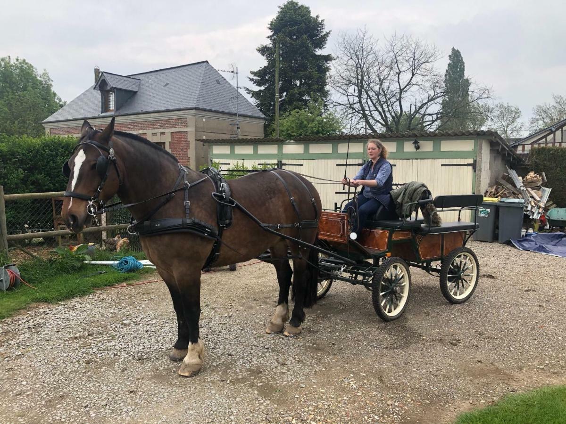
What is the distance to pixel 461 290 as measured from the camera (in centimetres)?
555

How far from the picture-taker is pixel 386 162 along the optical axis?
468 centimetres

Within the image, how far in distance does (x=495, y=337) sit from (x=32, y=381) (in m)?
4.53

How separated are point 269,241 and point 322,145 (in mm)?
10280

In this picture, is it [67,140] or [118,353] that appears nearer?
[118,353]

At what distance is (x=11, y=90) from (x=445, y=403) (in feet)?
183

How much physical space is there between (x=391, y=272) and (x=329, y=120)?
748 inches

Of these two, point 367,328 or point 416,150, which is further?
point 416,150

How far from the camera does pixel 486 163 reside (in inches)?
453

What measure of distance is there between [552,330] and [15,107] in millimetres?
48187

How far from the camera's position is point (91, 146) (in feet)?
9.70

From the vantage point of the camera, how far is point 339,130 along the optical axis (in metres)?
23.0

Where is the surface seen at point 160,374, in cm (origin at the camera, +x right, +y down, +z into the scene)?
(-107, 143, 346)

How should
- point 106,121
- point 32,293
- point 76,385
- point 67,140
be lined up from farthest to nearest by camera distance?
1. point 106,121
2. point 67,140
3. point 32,293
4. point 76,385

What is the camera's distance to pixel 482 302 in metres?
5.45

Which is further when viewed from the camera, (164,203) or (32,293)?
(32,293)

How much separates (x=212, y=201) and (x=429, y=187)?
32.4ft

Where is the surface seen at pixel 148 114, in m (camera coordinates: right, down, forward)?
(-7.79, -5.66, 22.81)

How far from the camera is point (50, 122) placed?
26.8 meters

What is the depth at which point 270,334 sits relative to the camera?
4379mm

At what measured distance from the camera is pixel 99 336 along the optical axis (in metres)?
4.28

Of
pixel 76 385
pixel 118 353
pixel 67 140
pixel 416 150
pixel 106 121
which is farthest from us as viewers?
pixel 106 121

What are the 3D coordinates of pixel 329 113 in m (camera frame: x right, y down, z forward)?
(2.76, -5.82, 23.22)
